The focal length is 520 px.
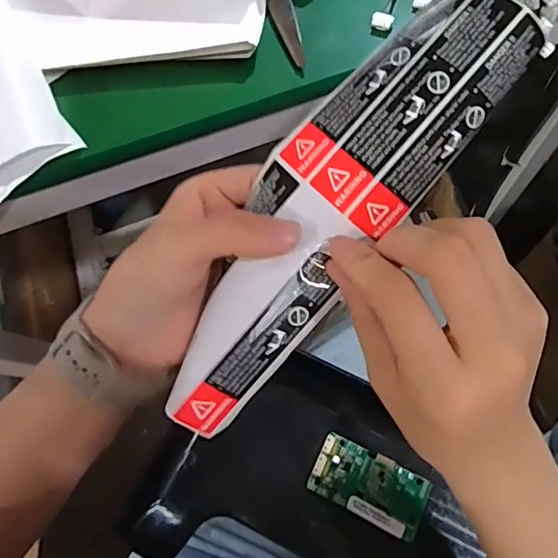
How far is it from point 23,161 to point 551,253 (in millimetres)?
680

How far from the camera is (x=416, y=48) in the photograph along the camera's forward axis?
21.7 centimetres

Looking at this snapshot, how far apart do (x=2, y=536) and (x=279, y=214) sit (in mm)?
260

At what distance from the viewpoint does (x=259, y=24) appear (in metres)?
0.368

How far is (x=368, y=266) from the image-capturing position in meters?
0.206

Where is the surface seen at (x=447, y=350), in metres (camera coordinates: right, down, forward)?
(0.064, 0.025, 0.190)

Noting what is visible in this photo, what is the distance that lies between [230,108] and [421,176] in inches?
7.00

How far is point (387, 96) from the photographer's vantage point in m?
0.220

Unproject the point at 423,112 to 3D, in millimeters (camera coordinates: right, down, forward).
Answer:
(65, -75, 215)

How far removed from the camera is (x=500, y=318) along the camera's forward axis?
18.9 cm

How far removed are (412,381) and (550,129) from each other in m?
0.523

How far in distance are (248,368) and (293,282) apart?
0.046 meters

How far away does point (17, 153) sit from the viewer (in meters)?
0.340

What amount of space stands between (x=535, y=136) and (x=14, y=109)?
1.852 feet

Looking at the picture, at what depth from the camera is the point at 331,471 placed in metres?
0.463

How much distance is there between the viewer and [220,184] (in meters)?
0.264

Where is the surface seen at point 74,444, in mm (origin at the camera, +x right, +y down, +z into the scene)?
(-99, 79, 290)

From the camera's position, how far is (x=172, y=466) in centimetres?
47.6
